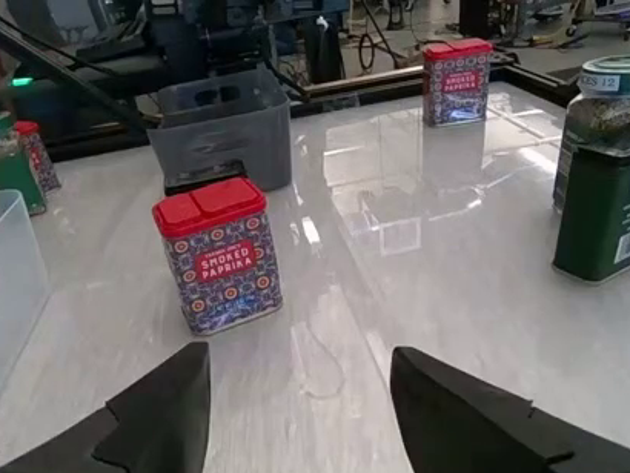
The lid near (191, 212) sits 0.207 meters from the gripper's fingertips.
